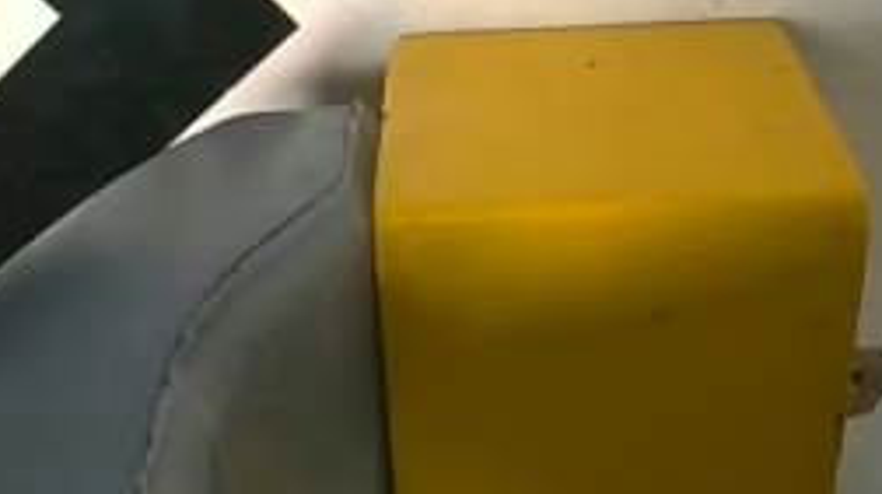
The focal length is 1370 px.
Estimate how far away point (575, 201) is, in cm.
10.6
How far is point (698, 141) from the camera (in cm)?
11.3
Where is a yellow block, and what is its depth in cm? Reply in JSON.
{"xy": [624, 211], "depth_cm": 10.5}
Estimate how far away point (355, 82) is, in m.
0.148
